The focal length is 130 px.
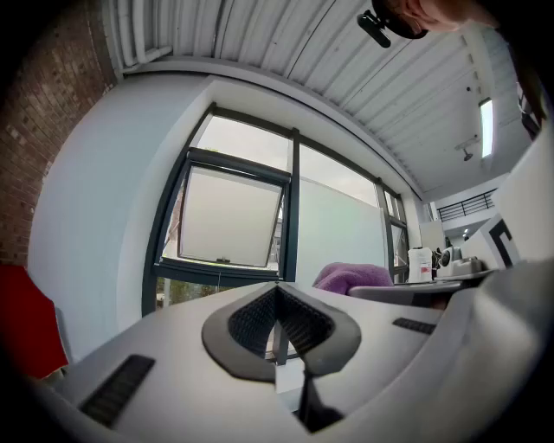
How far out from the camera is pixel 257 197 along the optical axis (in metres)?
1.06

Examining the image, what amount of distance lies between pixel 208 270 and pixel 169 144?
72.6 cm

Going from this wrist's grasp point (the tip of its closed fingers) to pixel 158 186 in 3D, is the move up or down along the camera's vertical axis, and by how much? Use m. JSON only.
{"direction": "up", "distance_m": 0.234}

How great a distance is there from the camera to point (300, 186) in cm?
116.5

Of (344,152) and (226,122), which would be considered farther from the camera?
(344,152)

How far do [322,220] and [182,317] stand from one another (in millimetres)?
1207

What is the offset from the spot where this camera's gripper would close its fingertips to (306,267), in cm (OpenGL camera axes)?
(23.6, -33.0, -88.5)

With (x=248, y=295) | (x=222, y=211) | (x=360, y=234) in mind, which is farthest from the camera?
(x=360, y=234)

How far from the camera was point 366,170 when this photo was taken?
1.72 m

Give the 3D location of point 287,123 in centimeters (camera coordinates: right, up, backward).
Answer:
(12.1, 101.2, -118.0)

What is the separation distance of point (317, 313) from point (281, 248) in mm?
801

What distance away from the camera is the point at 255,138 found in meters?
1.12

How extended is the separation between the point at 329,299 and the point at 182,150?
3.486ft

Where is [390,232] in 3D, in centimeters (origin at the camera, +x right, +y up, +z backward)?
(165.9, -17.9, -153.6)

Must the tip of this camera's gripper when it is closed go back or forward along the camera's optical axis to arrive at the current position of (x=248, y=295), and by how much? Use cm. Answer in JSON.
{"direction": "back", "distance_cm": 2.8}

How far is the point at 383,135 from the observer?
1.32 metres

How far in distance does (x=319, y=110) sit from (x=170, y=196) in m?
1.52

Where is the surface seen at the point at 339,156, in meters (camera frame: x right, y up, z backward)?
(0.835, 0.842, -1.523)

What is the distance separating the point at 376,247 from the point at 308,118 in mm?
1703

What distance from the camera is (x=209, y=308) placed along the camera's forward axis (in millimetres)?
64

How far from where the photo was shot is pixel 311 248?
1047 mm

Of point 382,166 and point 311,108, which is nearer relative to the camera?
point 311,108

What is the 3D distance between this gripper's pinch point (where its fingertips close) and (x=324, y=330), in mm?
57

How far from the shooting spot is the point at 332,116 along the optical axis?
1.12 metres

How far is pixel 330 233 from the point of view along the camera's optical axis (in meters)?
1.16

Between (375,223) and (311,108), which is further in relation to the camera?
(375,223)

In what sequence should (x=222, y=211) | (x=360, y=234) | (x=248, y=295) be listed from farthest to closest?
(x=360, y=234), (x=222, y=211), (x=248, y=295)
